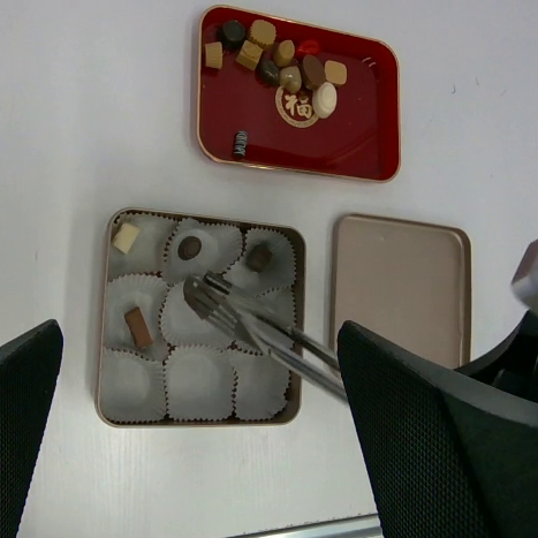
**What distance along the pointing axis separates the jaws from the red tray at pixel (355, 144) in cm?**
36.2 cm

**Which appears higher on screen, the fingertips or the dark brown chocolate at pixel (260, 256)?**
The dark brown chocolate at pixel (260, 256)

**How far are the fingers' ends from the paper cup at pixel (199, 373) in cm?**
27.4 cm

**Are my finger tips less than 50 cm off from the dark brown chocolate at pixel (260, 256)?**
Yes

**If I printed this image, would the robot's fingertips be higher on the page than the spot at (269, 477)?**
Yes

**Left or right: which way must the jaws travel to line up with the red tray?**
Right

